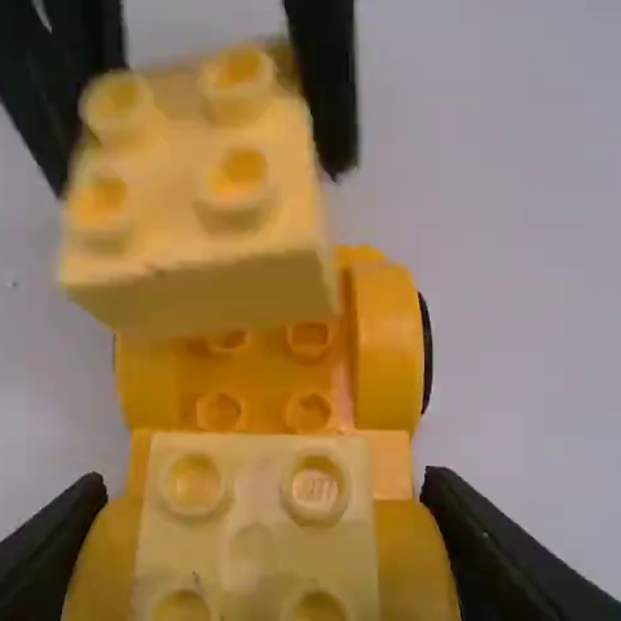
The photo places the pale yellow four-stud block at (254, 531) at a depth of 7.1 cm.
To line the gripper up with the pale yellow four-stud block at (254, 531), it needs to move 0.2 cm left.
